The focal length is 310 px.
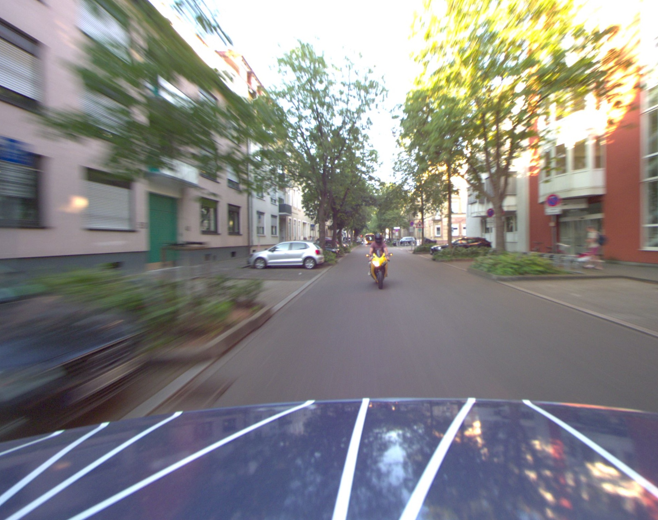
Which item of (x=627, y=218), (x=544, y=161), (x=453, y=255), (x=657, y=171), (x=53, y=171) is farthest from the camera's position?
(x=453, y=255)

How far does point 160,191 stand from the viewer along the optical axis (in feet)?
46.2

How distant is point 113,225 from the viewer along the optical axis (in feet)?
38.6

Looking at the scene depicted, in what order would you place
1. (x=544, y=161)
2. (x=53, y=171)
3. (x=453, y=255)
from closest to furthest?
(x=53, y=171) → (x=544, y=161) → (x=453, y=255)

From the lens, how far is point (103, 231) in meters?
11.4

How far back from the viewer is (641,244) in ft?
37.5

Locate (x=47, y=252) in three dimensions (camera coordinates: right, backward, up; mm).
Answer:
(-7476, -9448, 239)

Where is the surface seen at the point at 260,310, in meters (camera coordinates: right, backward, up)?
(-1.39, -6.98, -1.05)

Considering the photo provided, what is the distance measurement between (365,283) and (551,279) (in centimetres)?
660

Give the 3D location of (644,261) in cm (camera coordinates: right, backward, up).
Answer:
(1298, -1135, -9)

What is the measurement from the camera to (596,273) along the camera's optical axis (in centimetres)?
1132

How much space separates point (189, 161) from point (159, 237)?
30.3 ft

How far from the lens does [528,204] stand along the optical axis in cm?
2006

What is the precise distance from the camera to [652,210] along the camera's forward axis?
12.8 meters

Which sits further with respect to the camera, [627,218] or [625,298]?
[627,218]

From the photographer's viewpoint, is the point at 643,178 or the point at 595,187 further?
the point at 595,187

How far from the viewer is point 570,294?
836cm

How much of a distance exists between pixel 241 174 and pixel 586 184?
15800 millimetres

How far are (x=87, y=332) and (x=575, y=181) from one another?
1852 centimetres

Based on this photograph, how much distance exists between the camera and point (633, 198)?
11662mm

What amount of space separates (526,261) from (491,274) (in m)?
1.28

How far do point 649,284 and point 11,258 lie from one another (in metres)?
17.5

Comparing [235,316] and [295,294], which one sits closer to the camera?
[235,316]
